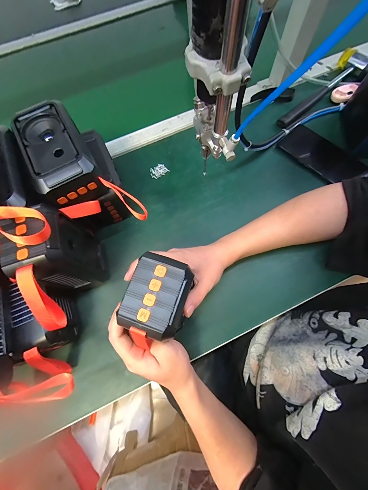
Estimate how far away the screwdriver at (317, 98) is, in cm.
44.4
